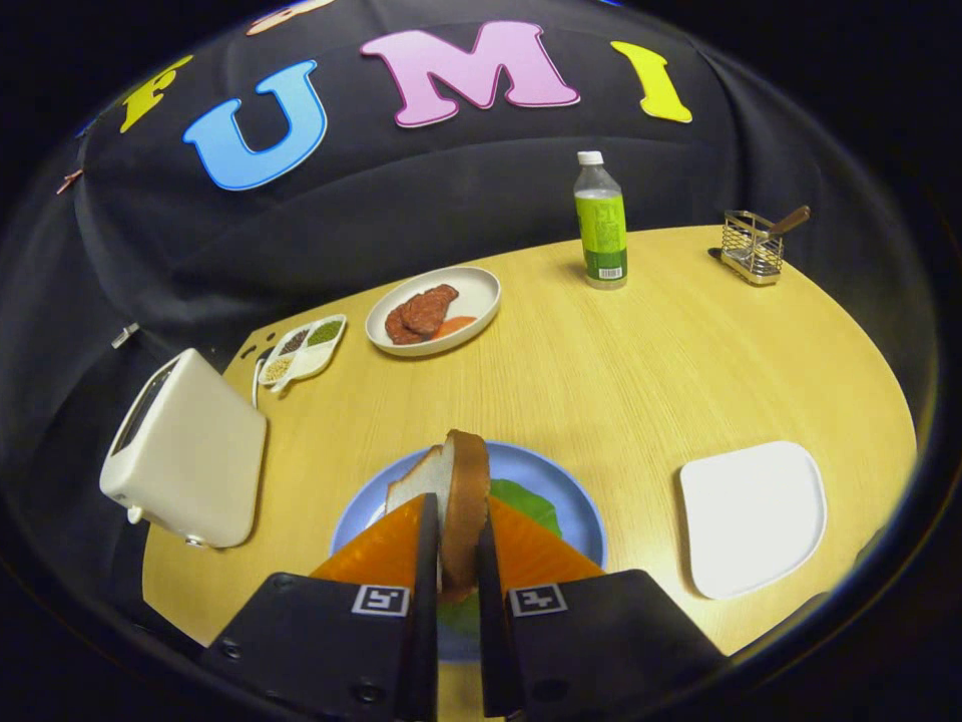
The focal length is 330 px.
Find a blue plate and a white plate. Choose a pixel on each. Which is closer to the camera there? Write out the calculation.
Blue plate: pixel (516, 464), depth ≈ 24.9 cm
White plate: pixel (476, 304), depth ≈ 45.8 cm
Depths: 24.9 < 45.8
Closer: blue plate
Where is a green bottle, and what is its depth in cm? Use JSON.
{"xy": [600, 207], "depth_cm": 31.2}
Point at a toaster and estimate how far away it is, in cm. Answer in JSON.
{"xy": [186, 449], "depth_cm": 22.2}
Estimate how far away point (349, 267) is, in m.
0.619
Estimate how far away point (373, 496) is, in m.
0.240
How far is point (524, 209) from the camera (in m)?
0.547
